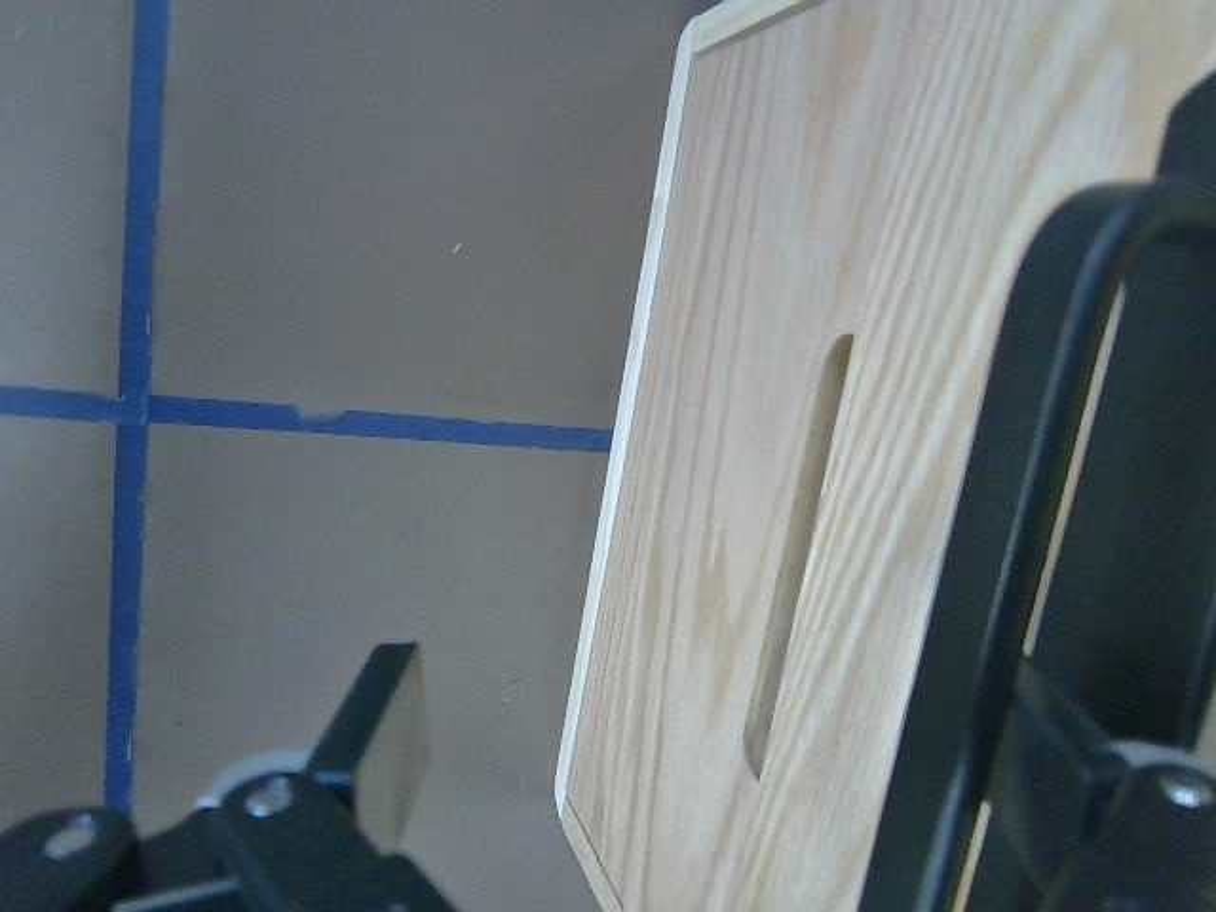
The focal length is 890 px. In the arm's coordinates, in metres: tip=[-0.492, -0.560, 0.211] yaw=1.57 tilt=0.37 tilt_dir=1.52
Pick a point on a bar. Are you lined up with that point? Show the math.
Bar: at (1036, 512)
Going straight down, the gripper lands at: (470, 444)
Gap right in the image ≈ 0.028 m
Gap up in the image ≈ 0.039 m (as if seen from straight overhead; perspective puts the point's pixel below the landing spot)
Image right, in the arm's axes = (cos(yaw), sin(yaw)) = (cos(1.57), sin(1.57)) = (0.001, 1.000)
Image up, in the arm's axes = (-sin(yaw), cos(yaw)) = (-1.000, 0.001)
Move = gap right · image right + gap up · image up = 0.028 · (0.001, 1.000) + 0.039 · (-1.000, 0.001) = (-0.039, 0.028) m
Goal = tip + move = (-0.492, -0.560) + (-0.039, 0.028) = (-0.531, -0.532) m
Length of the move = √((-0.039)² + 0.028²) = 0.048 m
Lined up (within 0.02 m)? 0.048 ≥ 0.02, so no
